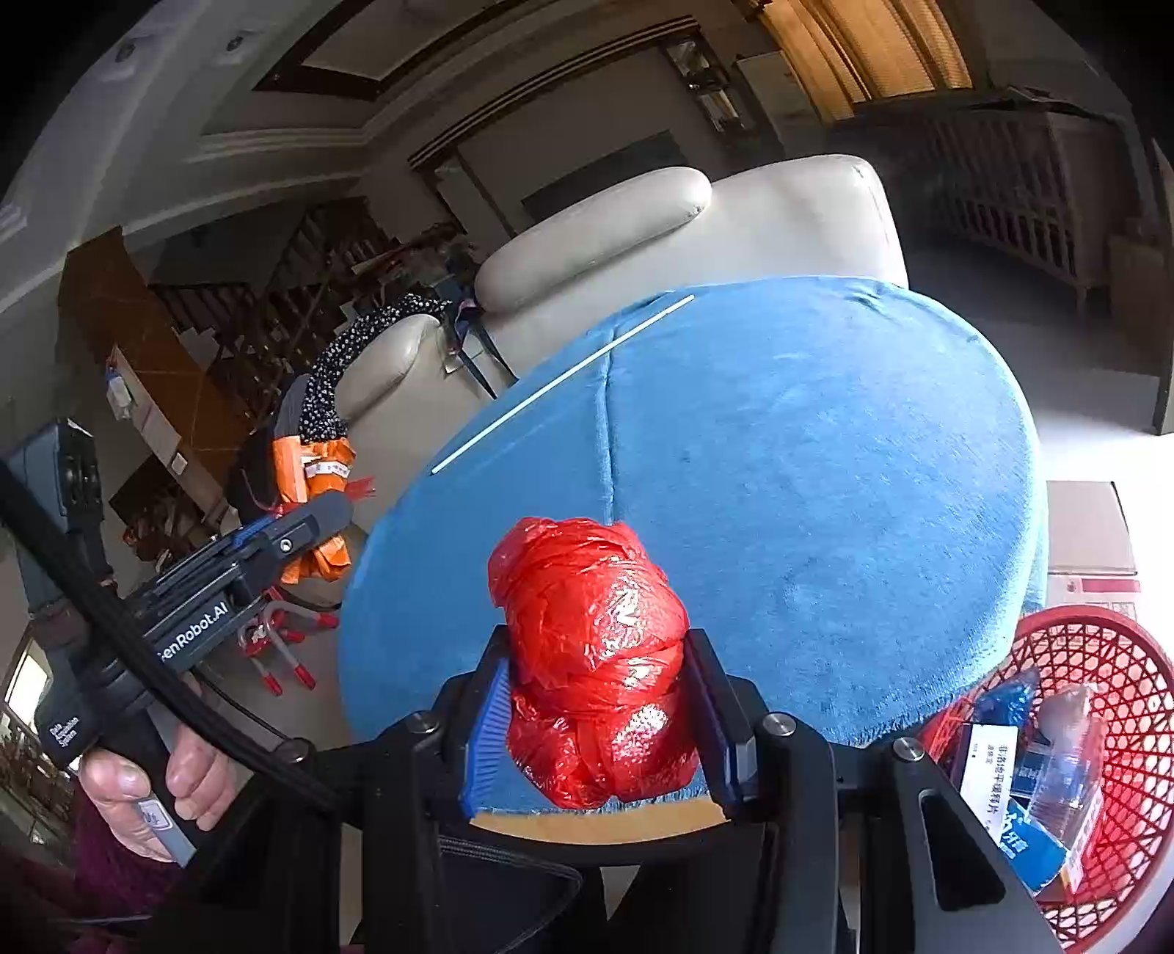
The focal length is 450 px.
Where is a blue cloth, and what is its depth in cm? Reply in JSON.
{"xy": [821, 455], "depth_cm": 32.5}
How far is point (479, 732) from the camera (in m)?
0.076
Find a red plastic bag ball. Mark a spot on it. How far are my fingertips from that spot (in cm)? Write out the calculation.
Where the fingertips would meet: pixel (598, 641), depth ≈ 12.9 cm
Red plastic bag ball: pixel (596, 624), depth ≈ 10.0 cm
Ahead = object depth − fingertip depth = 10.0 − 12.9 = -2.9 cm
Right of the fingertips ≈ -0.1 cm
Down from the fingertips ≈ -1.2 cm
Straight-line distance = √(ahead² + right² + down²) = √((-2.9)² + (-0.1)² + (-1.2)²) = 3.1 cm
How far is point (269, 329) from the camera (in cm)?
243.1
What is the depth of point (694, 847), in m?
0.179
